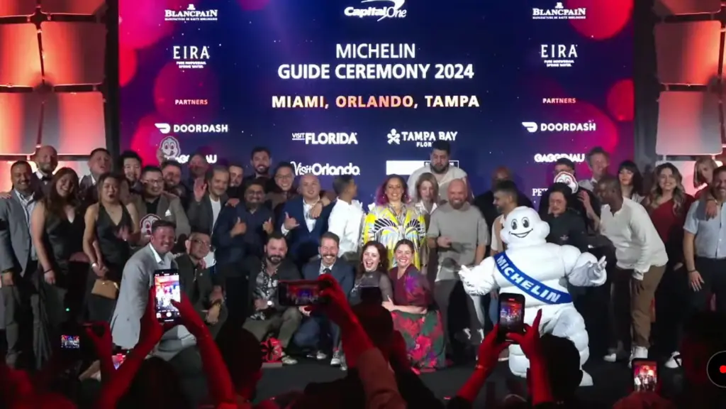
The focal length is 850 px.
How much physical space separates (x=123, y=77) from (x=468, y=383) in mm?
6176

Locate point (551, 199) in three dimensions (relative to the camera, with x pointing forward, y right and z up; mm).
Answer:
(6562, 1461, 41)

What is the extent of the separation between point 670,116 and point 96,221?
16.8ft

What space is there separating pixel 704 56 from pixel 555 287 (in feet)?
11.3

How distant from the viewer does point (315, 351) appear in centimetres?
657

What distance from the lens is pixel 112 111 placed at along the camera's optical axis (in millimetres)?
7828

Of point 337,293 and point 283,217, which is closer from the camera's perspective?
point 337,293

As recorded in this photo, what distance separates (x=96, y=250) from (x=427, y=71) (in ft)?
11.2

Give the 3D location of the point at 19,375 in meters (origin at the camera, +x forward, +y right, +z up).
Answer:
(2.40, -0.97, -0.48)

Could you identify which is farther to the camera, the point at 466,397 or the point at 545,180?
the point at 545,180

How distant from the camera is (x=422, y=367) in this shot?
6164 millimetres

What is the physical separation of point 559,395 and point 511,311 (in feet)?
3.11

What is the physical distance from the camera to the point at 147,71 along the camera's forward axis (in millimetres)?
7828

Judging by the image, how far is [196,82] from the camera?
25.7ft

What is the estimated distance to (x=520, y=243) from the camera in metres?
5.73

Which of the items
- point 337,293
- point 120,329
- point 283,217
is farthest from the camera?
point 283,217

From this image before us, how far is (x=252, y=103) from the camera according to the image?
25.8 ft

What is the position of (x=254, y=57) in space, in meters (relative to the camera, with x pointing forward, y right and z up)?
(7.87, -1.01, 1.36)

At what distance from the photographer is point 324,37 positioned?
7.89m

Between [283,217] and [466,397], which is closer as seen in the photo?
[466,397]

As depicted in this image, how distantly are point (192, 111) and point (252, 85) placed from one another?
60 centimetres

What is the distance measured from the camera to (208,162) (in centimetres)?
779

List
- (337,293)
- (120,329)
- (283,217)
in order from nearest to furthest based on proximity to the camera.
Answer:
(337,293), (120,329), (283,217)
